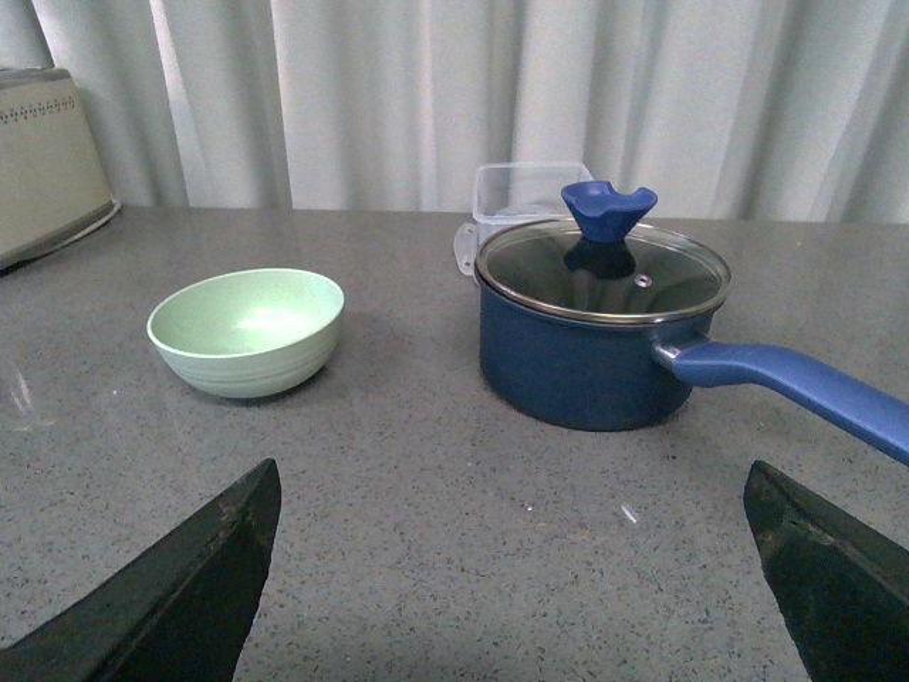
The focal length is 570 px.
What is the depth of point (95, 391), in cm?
41.2
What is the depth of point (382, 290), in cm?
55.8
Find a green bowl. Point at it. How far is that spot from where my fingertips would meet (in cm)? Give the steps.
Where the fingertips would meet: pixel (499, 474), depth ≈ 10.0 cm
Green bowl: pixel (250, 333), depth ≈ 45.6 cm
Ahead = object depth - fingertip depth = 45.6 - 10.0 = 35.6 cm
Right of the fingertips ≈ -17.3 cm
Down from the fingertips ≈ -3.4 cm
Straight-line distance = sqrt(ahead^2 + right^2 + down^2) = sqrt(35.6^2 + (-17.3)^2 + (-3.4)^2) = 39.7 cm
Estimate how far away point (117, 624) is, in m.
0.063
